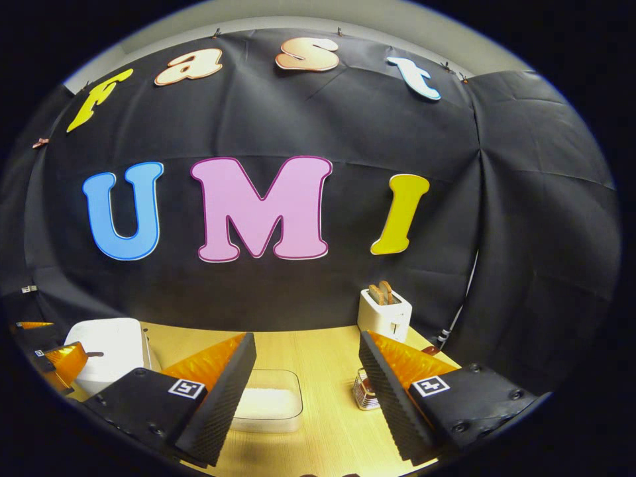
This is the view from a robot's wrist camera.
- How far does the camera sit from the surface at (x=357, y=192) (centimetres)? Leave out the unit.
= 55.0
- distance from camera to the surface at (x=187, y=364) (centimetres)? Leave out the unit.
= 7.9
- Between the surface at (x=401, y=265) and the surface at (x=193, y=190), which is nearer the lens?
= surface at (x=193, y=190)
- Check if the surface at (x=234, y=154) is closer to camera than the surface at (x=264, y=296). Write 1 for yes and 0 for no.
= 1
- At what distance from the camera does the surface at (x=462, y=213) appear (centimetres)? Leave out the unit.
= 61.5
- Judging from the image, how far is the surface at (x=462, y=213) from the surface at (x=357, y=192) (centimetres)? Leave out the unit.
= 40.5
